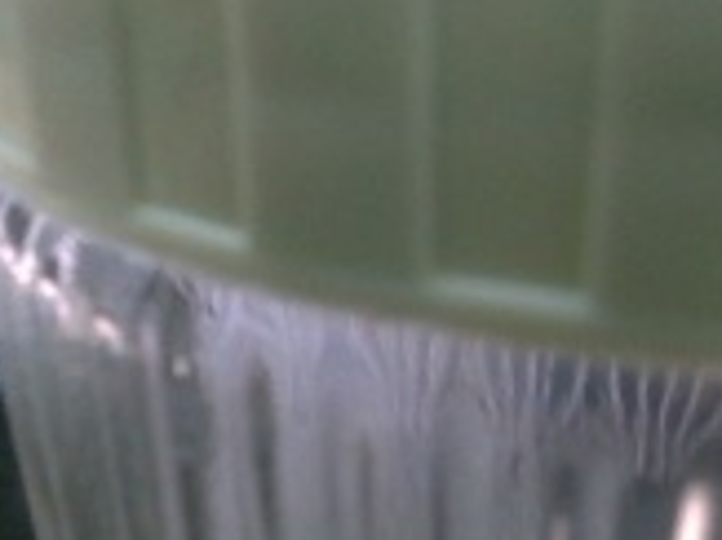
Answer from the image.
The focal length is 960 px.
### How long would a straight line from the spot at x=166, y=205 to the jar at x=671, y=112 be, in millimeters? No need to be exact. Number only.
27

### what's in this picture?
it's a blurry close-up of a dull green, ridged lid or rim sitting on top of something clear and shiny with vertical streaks.

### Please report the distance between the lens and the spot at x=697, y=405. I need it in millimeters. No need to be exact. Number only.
48

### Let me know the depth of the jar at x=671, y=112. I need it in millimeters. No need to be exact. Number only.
40

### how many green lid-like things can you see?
there's just one.

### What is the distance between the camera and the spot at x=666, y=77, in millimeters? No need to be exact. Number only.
40

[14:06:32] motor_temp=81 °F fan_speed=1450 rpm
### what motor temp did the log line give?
the motor temp was 81 °F.

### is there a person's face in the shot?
no, there isn't

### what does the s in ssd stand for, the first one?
solid, as in solid-state drive

